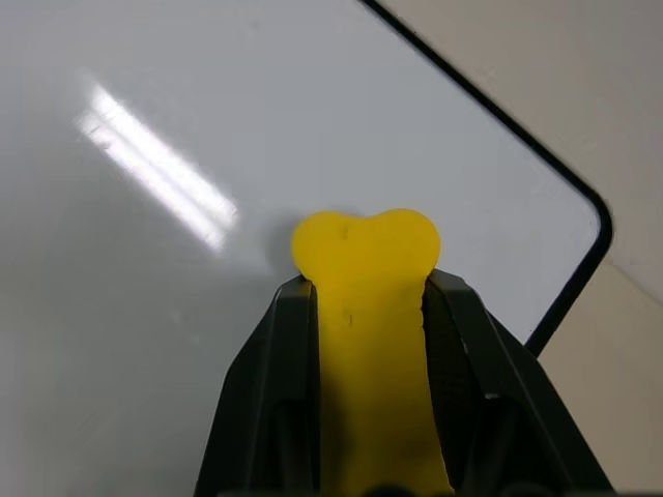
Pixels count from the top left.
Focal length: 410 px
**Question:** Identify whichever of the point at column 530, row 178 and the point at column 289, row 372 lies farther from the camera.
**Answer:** The point at column 530, row 178

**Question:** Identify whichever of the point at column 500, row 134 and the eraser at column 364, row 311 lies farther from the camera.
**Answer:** The point at column 500, row 134

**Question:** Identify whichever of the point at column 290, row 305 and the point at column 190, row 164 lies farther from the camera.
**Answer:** The point at column 190, row 164

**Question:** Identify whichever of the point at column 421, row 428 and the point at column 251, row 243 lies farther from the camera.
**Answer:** The point at column 251, row 243

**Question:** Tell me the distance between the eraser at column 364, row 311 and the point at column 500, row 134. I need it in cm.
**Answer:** Approximately 7.9 cm

